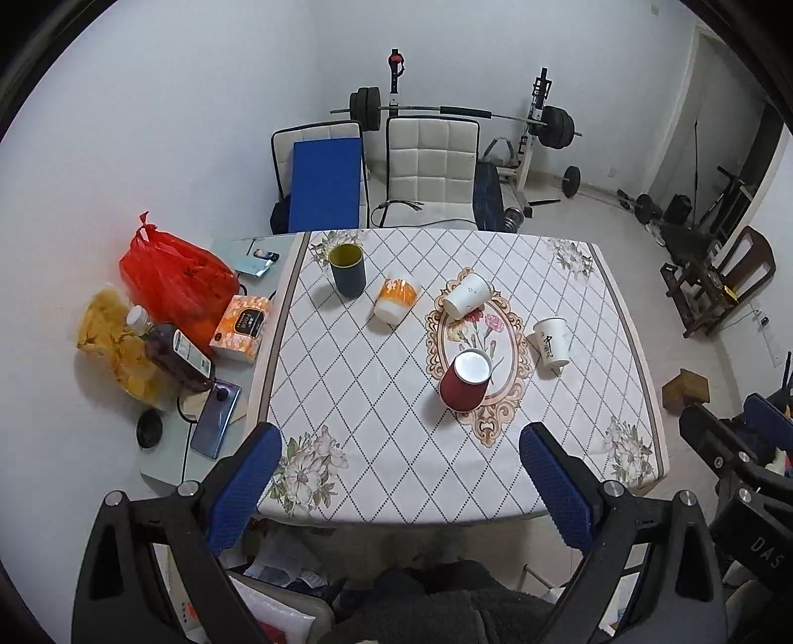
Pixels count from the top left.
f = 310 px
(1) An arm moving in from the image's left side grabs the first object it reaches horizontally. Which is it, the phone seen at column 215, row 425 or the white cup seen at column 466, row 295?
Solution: the phone
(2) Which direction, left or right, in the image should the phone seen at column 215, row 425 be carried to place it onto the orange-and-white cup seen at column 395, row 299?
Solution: right
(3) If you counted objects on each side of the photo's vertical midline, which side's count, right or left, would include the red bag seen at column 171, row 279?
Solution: left
